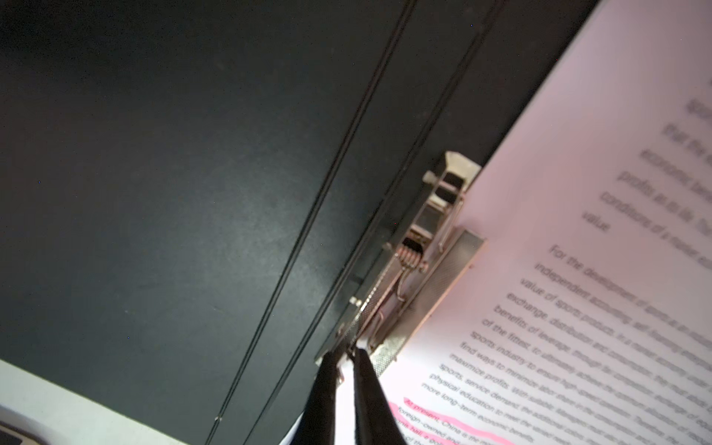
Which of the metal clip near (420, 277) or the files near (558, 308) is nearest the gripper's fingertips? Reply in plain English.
The nearer one: the metal clip.
